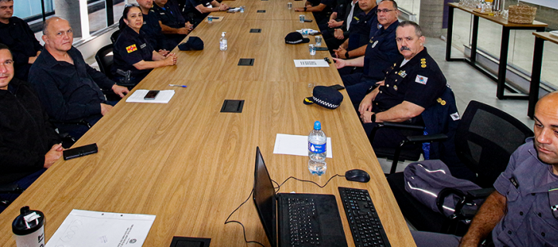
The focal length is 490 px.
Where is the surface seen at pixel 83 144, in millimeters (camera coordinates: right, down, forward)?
(-1064, 116, 2589)

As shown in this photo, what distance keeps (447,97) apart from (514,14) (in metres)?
2.87

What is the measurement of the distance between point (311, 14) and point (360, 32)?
1.94m

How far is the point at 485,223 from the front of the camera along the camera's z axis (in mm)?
2185

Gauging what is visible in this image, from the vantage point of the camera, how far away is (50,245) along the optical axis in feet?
5.56

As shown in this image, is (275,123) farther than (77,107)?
No

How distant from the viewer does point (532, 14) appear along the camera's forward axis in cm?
537

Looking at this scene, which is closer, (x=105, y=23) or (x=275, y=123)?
(x=275, y=123)

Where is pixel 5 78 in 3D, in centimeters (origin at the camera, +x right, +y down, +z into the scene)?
(-156, -26, 265)

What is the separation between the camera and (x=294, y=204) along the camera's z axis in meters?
1.97

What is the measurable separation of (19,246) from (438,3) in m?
8.89

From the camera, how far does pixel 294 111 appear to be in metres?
3.10

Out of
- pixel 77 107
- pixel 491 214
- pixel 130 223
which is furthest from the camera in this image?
pixel 77 107

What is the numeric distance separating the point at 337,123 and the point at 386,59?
1.73 metres

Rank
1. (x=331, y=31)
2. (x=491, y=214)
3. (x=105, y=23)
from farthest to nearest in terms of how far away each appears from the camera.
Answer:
(x=105, y=23), (x=331, y=31), (x=491, y=214)

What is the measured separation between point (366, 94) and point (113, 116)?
211 cm

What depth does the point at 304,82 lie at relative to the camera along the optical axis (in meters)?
3.79

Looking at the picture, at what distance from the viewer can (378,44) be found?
4507 millimetres

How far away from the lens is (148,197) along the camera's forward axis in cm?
203

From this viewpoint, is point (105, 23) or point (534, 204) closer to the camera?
point (534, 204)

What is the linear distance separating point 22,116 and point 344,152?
182 centimetres

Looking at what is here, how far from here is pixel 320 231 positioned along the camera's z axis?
71.2 inches

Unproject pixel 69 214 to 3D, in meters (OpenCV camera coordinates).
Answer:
(-0.83, 0.36, 1.88)
